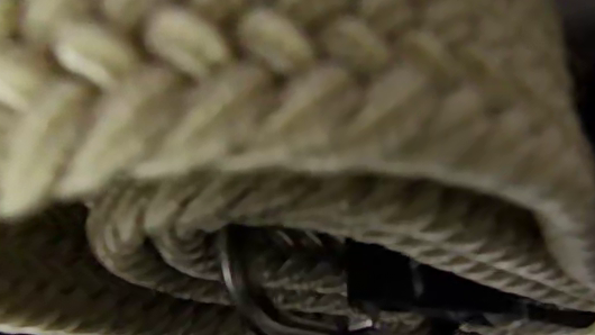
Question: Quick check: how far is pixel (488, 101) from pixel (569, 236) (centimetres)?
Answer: 2.0 cm.

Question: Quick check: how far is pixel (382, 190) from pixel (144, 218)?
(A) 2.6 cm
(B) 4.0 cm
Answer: A

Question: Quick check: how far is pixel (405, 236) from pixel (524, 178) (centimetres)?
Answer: 1.4 cm.

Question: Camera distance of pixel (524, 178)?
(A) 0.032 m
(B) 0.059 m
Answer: B

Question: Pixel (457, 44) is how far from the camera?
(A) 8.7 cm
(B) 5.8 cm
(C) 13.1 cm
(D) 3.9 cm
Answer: B

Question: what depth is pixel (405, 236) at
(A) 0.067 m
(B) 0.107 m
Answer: A

